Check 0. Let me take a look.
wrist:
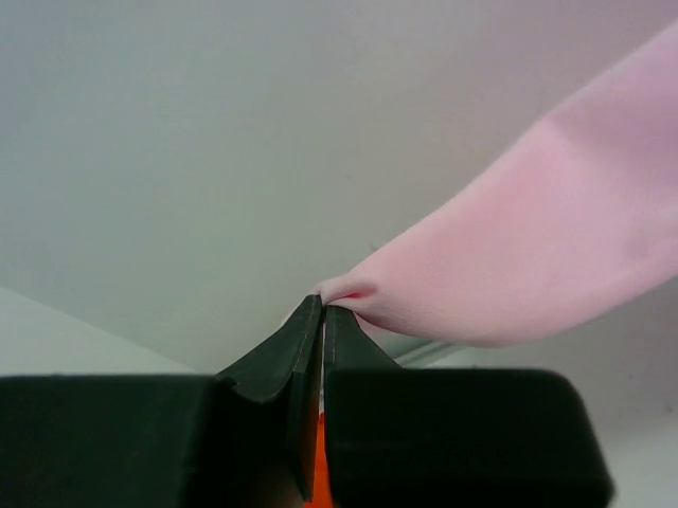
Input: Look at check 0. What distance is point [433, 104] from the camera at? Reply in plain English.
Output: It's about 393 mm away.
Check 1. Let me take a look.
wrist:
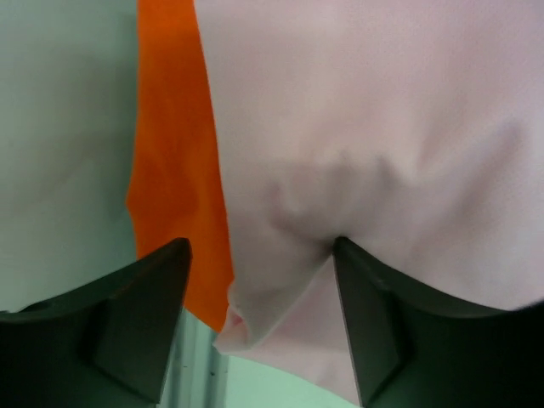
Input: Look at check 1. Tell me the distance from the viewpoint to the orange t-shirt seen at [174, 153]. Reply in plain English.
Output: 157 mm.
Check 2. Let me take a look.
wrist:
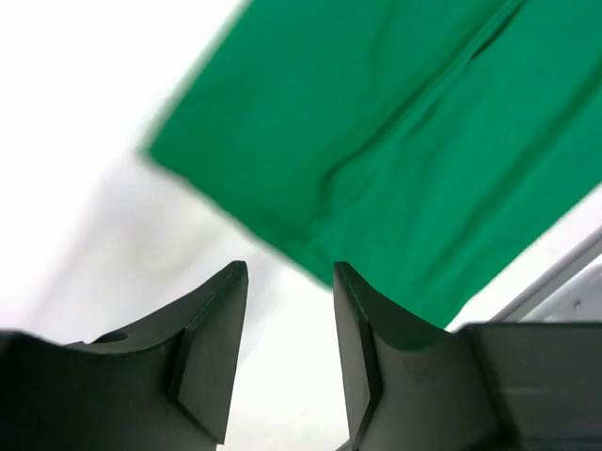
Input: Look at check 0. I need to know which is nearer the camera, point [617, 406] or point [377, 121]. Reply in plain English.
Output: Point [377, 121].
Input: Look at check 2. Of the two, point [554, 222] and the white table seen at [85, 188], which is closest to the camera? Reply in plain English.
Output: Pretty sure it's the white table seen at [85, 188].
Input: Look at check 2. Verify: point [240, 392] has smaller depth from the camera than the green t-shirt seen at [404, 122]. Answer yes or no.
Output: No.
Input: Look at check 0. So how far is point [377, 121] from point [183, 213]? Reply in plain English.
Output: It comes to 232 mm.
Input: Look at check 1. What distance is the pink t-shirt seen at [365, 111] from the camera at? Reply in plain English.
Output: I'd estimate 129 mm.
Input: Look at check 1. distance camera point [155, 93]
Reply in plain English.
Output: Close to 152 mm.
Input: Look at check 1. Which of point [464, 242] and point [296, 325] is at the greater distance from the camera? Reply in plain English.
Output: Point [296, 325] lies farther out.
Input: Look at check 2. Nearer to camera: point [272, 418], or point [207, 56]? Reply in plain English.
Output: Point [207, 56] is closer to the camera.
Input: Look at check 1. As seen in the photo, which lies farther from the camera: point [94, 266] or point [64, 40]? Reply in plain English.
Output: Looks like point [94, 266].
